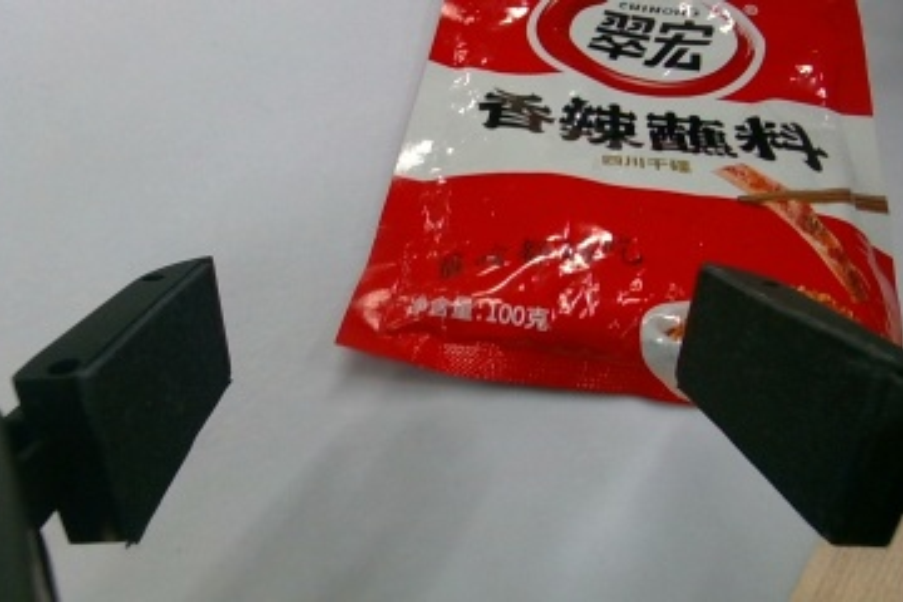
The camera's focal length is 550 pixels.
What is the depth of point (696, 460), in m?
0.138
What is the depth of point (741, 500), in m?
0.132
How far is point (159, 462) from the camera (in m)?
0.077
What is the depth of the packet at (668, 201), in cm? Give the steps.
Physical size ≈ 15.9 cm
Endpoints: (387, 201), (886, 201)
Size in pixels = 886 - 387 = 499 px
Distance from the camera = focal length * physical size / size in pixels = 550 * 15.9 / 499 = 17.5 cm
